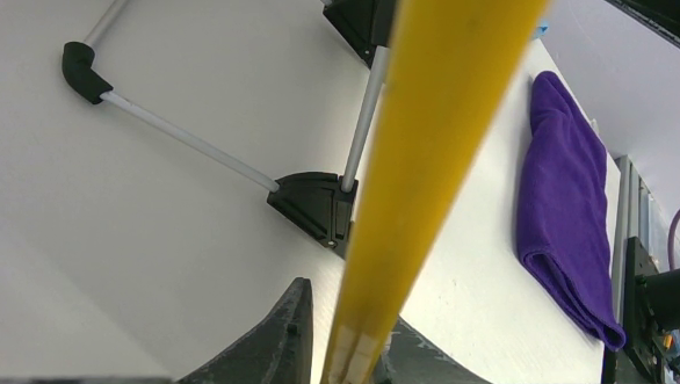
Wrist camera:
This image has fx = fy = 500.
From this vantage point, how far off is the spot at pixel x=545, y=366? Roughly 36.5 centimeters from the viewpoint.
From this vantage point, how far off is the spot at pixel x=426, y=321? Roughly 29.1 centimeters from the viewpoint.
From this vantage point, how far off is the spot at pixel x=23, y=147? Roughly 17.8 centimeters from the viewpoint.
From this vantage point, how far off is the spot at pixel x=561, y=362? Roughly 38.2 centimeters from the viewpoint.
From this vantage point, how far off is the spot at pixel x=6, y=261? Roughly 15.9 centimeters from the viewpoint.
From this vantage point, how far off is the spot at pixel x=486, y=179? Roughly 41.4 centimeters from the viewpoint.
